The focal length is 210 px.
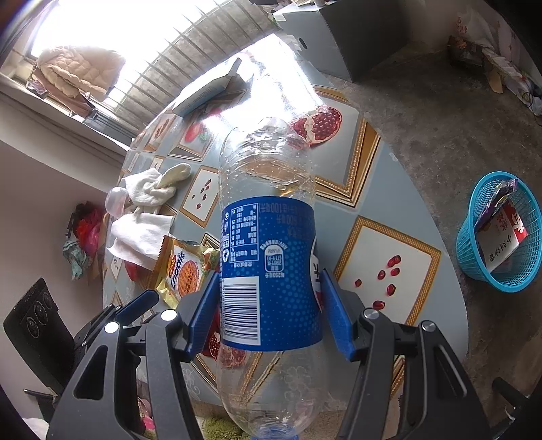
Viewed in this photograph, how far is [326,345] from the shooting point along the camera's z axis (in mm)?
122

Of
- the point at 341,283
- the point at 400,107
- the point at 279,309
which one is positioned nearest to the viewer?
the point at 279,309

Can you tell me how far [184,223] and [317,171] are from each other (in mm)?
170

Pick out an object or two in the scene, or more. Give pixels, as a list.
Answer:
- blue basket (498, 237)
- clear plastic bottle (268, 237)

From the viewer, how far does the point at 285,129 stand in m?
0.13

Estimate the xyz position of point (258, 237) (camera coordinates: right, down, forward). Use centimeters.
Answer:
(-0.5, 0.6, 10.1)

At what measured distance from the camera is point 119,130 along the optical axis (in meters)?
1.28

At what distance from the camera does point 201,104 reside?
33.1 cm

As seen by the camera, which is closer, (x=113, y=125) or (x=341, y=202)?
(x=341, y=202)

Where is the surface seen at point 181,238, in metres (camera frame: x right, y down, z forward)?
(-0.106, 0.017, 0.239)

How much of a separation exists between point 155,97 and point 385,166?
250.1cm

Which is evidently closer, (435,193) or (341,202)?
(341,202)

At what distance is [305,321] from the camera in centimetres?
9.1

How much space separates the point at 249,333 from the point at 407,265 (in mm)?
103

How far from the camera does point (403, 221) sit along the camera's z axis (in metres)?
0.12

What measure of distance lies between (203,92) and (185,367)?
40.8 centimetres

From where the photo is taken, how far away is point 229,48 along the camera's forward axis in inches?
59.21

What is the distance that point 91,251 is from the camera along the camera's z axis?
0.94 metres
